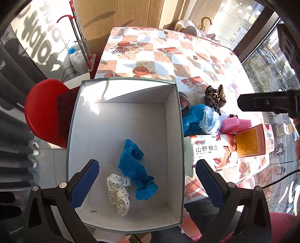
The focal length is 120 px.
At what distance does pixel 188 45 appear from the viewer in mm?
420

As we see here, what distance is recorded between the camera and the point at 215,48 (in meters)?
0.452

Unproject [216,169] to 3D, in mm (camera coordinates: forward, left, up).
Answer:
(220, -160, -97)

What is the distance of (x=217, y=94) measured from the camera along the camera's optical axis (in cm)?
28.3

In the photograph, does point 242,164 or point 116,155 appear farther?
point 242,164

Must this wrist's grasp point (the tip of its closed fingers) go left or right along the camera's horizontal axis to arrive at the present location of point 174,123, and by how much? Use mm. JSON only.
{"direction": "right", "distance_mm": 57}

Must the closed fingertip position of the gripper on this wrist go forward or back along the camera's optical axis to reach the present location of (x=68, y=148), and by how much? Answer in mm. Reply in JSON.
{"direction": "forward", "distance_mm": 34}

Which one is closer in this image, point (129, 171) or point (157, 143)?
point (129, 171)

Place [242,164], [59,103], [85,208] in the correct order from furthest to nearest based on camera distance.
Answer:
[59,103]
[242,164]
[85,208]

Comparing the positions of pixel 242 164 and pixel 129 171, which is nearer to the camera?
pixel 129 171

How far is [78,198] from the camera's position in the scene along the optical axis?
63 mm

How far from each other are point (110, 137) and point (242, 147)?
1.189 ft

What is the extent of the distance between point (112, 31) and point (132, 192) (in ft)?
2.104

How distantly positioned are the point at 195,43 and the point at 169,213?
689mm

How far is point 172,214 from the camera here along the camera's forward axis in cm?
18.9

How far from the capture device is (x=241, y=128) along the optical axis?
0.232 meters

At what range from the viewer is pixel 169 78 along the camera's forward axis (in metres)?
0.347

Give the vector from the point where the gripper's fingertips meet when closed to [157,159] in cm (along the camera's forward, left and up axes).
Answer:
(14.1, -2.6, -4.2)

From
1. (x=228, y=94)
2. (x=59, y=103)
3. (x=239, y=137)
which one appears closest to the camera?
(x=239, y=137)

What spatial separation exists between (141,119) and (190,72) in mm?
263

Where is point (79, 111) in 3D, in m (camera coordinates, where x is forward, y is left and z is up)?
(0.205, 0.138, 0.032)

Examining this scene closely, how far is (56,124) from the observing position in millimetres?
460

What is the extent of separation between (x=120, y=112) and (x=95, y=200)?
0.241 metres

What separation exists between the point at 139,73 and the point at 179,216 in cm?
39.3

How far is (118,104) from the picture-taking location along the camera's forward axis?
0.300 m

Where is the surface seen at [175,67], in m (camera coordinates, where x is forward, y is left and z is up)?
(0.365, -0.101, 0.218)

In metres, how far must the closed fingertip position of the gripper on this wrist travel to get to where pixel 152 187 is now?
0.113
